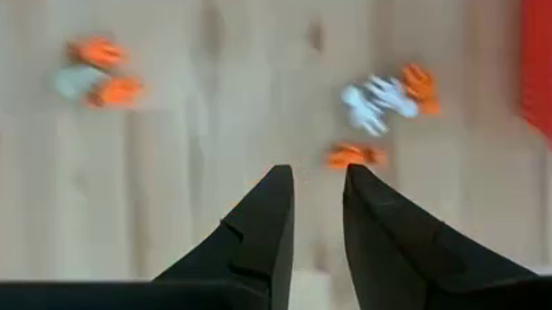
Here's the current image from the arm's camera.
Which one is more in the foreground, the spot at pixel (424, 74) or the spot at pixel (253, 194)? The spot at pixel (253, 194).
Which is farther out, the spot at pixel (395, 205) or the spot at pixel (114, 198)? The spot at pixel (114, 198).
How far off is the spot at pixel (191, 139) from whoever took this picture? 29.4 centimeters.
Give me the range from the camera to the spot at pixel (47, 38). 28.9 centimeters.
